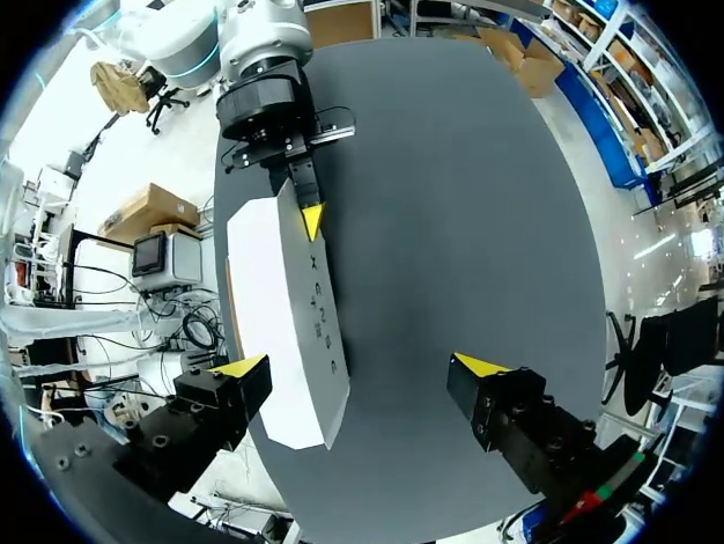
Query: Check which of pixel [425, 87] and pixel [298, 412] is farther from the camera. Format: JSON
Result: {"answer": "pixel [425, 87]"}
Query: Along the viewing direction, how far away is pixel [258, 171] (cm)? No need to be exact. Format: JSON
Result: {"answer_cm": 37}
Query: Which is nearer to the camera, would you say: pixel [348, 325] or pixel [198, 178]? Format: JSON
Result: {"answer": "pixel [348, 325]"}
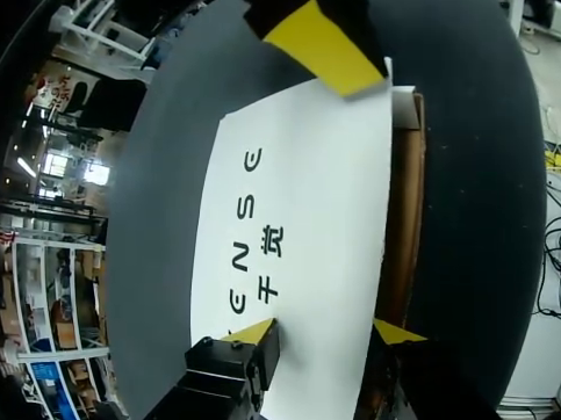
Query: Check which of pixel [431, 117] and pixel [318, 331] is farther from the camera. Format: JSON
Result: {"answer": "pixel [431, 117]"}
Query: Along the viewing direction, how far away is pixel [287, 134] (cm)? No need to be exact. Format: JSON
Result: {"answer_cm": 13}
Query: Which is nearer to the camera, would you say: pixel [229, 131] or pixel [378, 341]? Format: JSON
Result: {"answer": "pixel [378, 341]"}
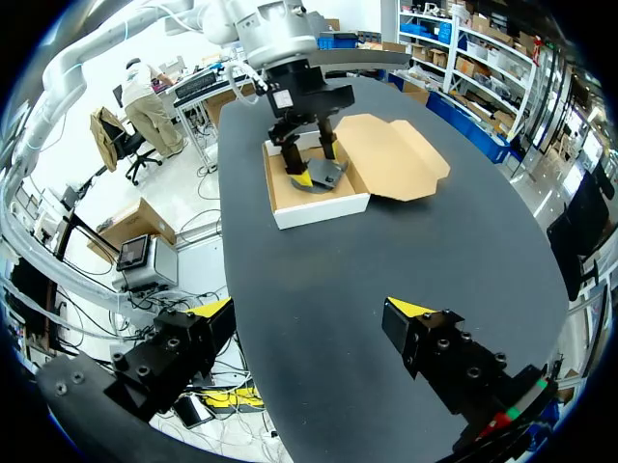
Query: Check which of pixel [317, 395] and pixel [430, 176] is farther from the camera. Format: JSON
Result: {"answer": "pixel [430, 176]"}
Query: Along the viewing direction, how far away is pixel [263, 319] (cm)? No need to be exact. Format: JSON
Result: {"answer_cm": 24}
Query: Which is nearer to the camera, would you say: pixel [379, 294] or pixel [221, 136]? Format: JSON
Result: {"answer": "pixel [379, 294]"}
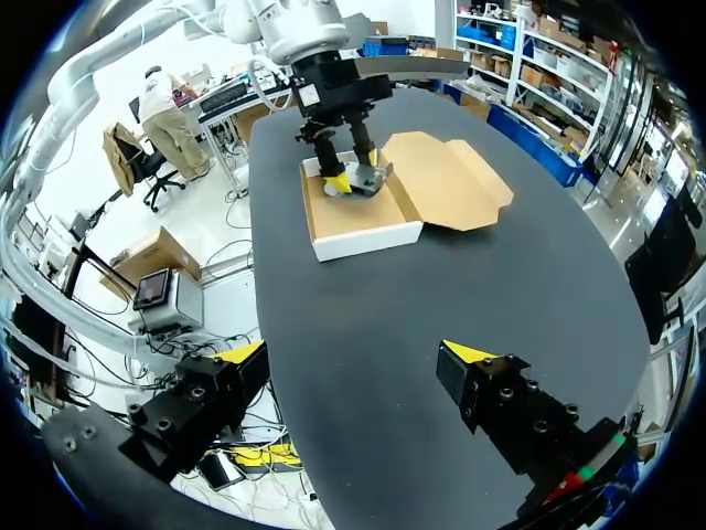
Query: Check which of pixel [320, 404] and pixel [274, 452] is farther from the camera. Format: JSON
Result: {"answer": "pixel [274, 452]"}
Query: Along the viewing direction, how far away is pixel [172, 257] (cm)? No need to be exact. Format: JSON
Result: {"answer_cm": 96}
Query: Which is nearer to the camera, would you say: pixel [366, 172] or pixel [399, 130]? Format: JSON
Result: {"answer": "pixel [366, 172]"}
